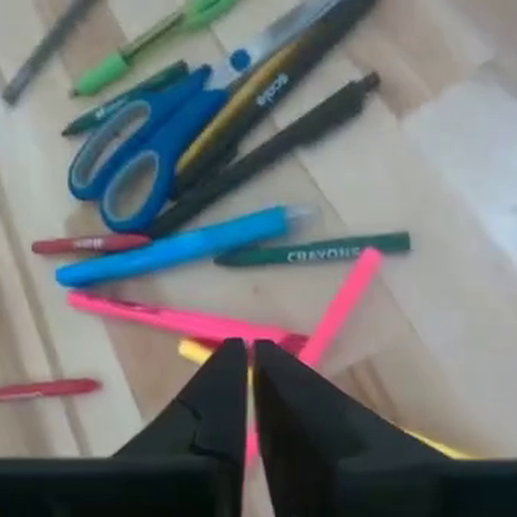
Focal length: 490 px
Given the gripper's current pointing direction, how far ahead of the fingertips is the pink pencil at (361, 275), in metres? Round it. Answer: about 0.10m
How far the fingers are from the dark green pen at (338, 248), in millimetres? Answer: about 116mm
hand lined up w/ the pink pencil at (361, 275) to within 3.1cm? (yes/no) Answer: no
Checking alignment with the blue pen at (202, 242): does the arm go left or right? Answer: left
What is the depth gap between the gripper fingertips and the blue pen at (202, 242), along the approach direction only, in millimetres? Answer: about 129mm
